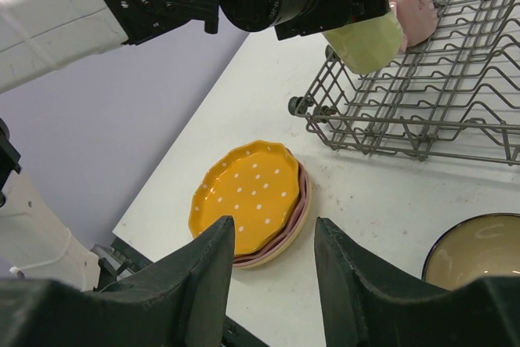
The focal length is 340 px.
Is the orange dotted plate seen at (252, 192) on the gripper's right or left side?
left
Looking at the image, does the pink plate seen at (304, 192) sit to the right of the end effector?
yes
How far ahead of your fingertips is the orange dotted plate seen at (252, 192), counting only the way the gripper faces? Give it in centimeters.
23.6 cm
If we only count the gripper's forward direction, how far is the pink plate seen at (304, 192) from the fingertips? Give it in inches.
8.1 in
